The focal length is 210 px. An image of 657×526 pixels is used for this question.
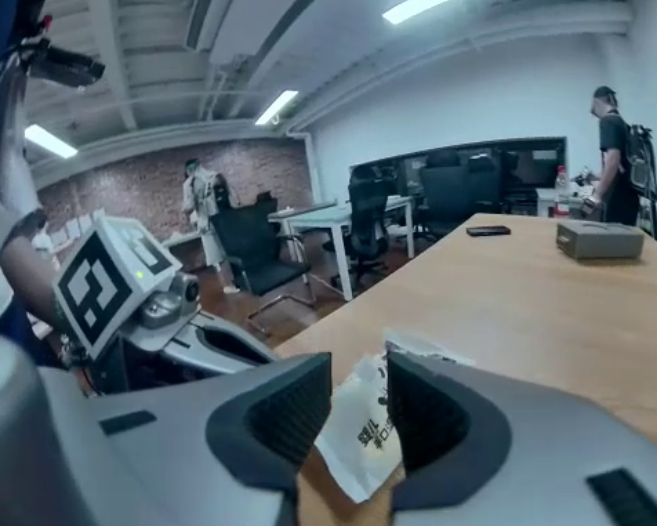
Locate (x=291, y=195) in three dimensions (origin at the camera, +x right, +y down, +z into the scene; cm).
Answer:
(-87.0, -156.5, 472.3)

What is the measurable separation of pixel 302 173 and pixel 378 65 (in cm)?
299.3

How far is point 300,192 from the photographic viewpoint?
15.813 feet

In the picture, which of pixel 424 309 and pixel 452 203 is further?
pixel 452 203

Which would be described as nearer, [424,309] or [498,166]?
[424,309]

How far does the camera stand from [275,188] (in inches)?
175.94

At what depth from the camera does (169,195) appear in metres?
3.319

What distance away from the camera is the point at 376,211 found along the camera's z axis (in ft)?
5.803

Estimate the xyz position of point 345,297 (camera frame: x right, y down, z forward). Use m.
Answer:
(0.155, 0.318, 1.895)

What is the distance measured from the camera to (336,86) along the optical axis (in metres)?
2.758

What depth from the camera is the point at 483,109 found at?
1843 millimetres

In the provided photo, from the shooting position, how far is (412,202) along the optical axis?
2.270 meters

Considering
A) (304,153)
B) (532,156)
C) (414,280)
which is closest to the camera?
(414,280)

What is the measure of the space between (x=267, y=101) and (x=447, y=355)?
449.4 cm

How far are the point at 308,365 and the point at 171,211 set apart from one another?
4.507 m

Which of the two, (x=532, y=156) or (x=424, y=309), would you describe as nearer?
(x=424, y=309)

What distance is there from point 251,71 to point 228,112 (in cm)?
134.7

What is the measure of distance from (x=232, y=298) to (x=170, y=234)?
220.8 cm

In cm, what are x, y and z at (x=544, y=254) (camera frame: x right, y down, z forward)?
(55.2, -1.6, 37.2)

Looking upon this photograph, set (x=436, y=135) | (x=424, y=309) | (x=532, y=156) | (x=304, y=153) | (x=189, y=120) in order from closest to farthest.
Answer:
(x=424, y=309), (x=532, y=156), (x=436, y=135), (x=189, y=120), (x=304, y=153)

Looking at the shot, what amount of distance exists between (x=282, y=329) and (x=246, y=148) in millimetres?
3904

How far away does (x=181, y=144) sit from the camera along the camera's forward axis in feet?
10.338

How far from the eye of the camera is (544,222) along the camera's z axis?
564 mm
